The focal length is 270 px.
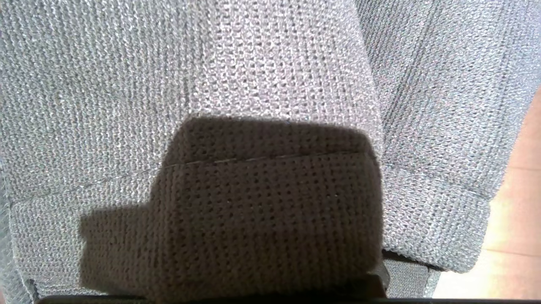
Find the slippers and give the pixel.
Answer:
(253, 84)

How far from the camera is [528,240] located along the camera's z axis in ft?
2.02

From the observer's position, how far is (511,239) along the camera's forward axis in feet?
2.02

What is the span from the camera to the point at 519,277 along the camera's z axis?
1.962 feet

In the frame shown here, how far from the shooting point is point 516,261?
0.60 metres

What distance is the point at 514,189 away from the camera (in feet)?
2.08

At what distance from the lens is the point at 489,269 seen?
599mm

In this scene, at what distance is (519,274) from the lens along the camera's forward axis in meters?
0.60
